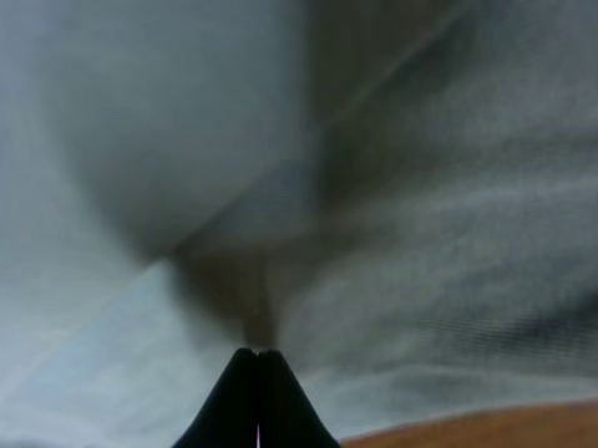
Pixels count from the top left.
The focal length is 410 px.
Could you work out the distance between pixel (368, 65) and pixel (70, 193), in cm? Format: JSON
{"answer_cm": 6}
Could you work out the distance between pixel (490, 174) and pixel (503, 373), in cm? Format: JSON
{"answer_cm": 5}
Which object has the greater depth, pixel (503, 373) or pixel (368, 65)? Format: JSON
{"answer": "pixel (503, 373)"}
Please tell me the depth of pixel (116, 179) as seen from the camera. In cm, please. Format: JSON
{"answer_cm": 7}
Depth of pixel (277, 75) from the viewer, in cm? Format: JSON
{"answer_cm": 6}
